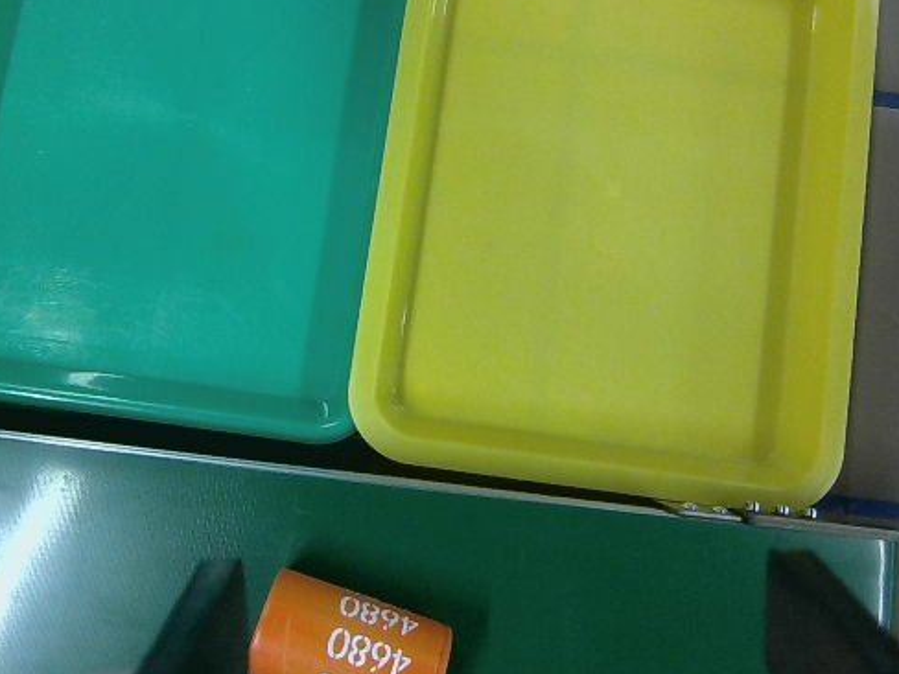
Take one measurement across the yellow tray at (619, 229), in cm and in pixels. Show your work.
Physical span ≈ 25.8 cm
Opposite edges: (386, 156), (860, 224)
Span in pixels = √((860 - 386)² + (224 - 156)²) = 479 px
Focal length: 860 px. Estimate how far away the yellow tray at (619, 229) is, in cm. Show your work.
Depth = focal length × physical span / span in pixels = 860 × 25.8 / 479 = 46.3 cm
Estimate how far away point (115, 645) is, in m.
0.39
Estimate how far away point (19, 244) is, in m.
0.47
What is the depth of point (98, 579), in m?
0.39
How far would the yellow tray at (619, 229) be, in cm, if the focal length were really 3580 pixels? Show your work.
Depth = focal length × physical span / span in pixels = 3580 × 25.8 / 479 = 192.8 cm
